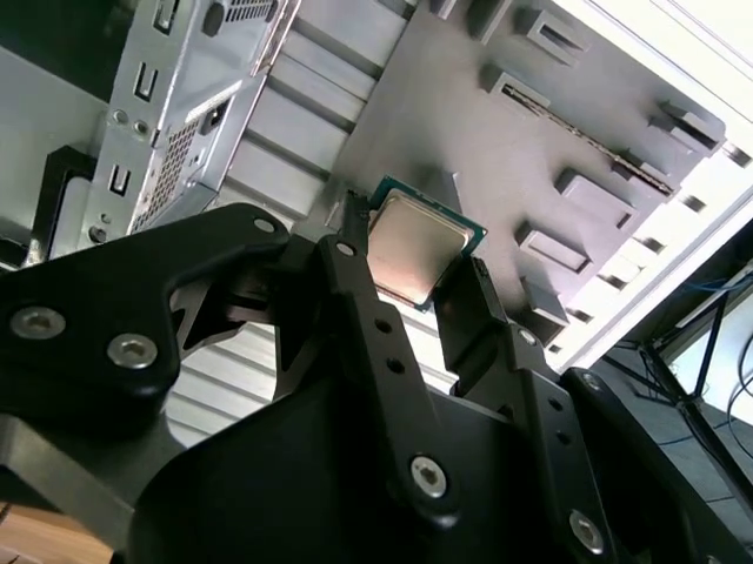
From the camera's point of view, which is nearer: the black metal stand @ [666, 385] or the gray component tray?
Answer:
the gray component tray
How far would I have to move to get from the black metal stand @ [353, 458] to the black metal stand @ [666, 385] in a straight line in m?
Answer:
about 1.383 m
